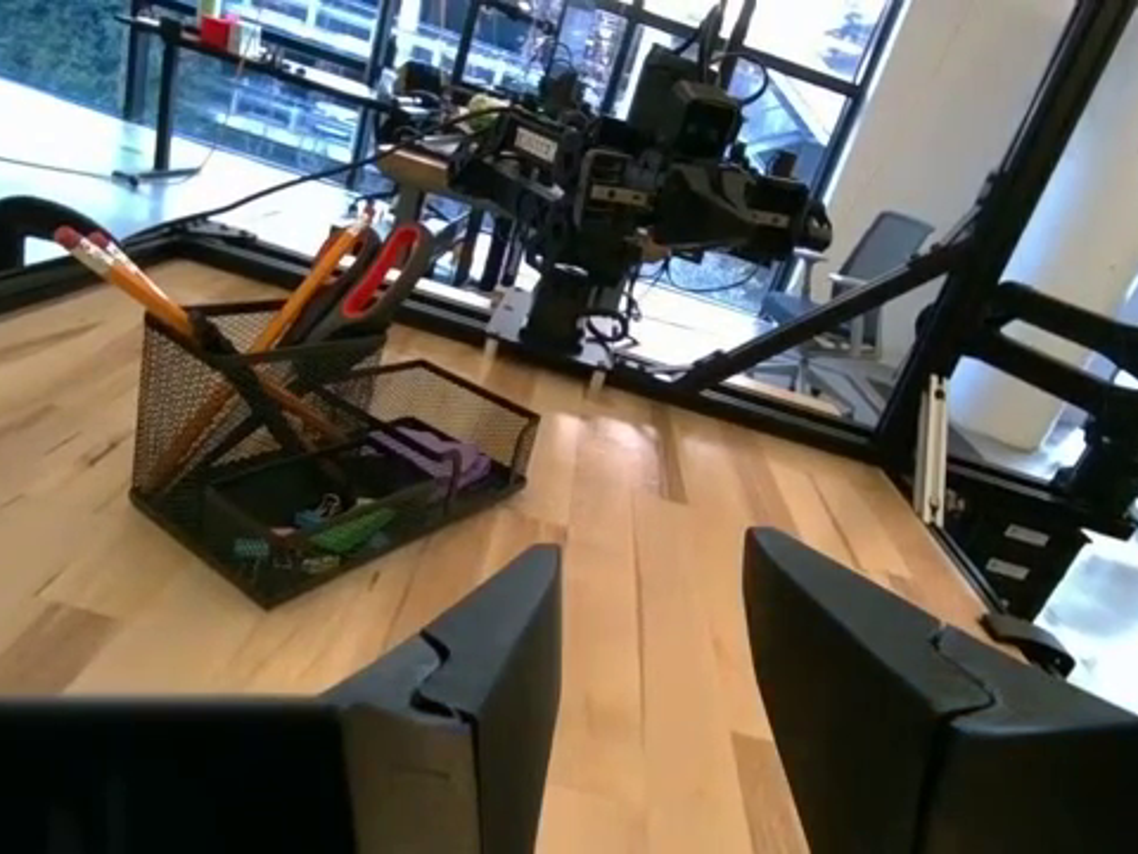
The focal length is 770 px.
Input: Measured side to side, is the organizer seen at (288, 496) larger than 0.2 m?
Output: No.
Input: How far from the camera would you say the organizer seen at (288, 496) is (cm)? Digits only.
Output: 39.2
